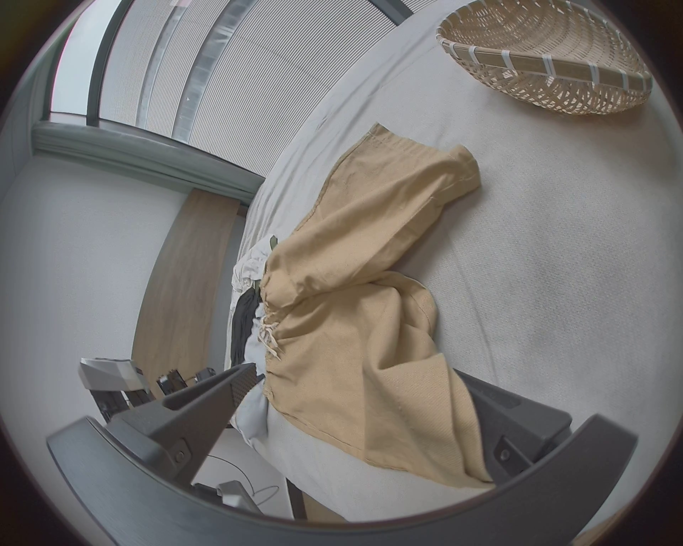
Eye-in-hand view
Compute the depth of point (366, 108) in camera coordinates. It's roughly 32.6 cm from the lens.
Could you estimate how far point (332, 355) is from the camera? Roughly 23.6 cm from the viewpoint.
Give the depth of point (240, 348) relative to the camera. Approximately 49.4 cm.
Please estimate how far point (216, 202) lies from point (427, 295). My estimate is 149.5 cm.
